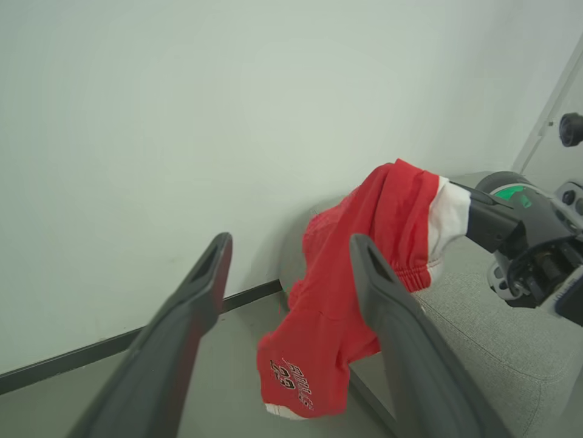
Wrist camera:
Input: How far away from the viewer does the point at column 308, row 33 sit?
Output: Around 52.8cm
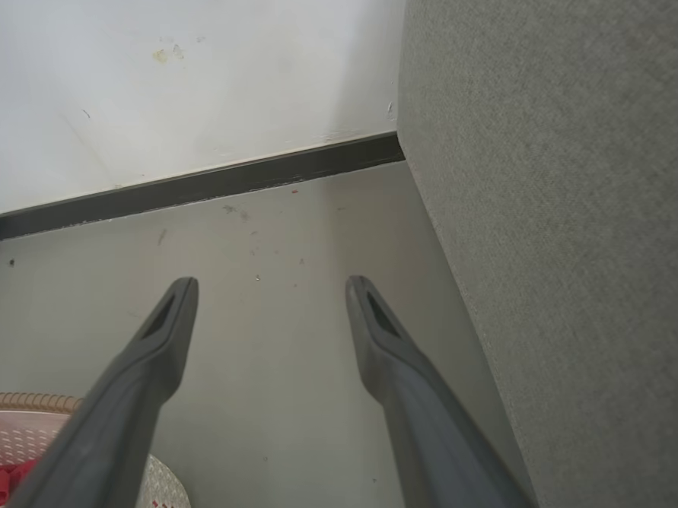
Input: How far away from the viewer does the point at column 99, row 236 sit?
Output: Around 53.4cm
